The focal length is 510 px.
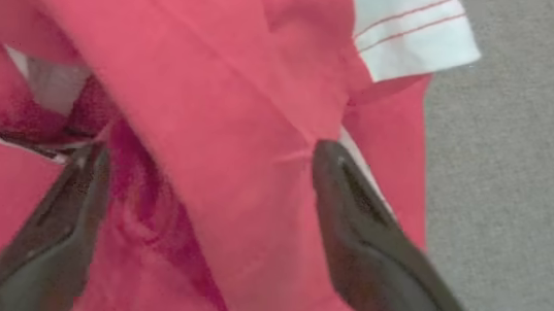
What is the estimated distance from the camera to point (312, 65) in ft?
0.542

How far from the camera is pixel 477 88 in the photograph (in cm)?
34.0

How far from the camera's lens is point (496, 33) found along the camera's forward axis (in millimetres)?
360

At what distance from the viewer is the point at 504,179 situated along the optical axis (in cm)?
32.7

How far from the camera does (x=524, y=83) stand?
36.2 centimetres

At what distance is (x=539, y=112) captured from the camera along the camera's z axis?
359 millimetres

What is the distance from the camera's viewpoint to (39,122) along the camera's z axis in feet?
0.506

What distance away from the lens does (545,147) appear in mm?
351
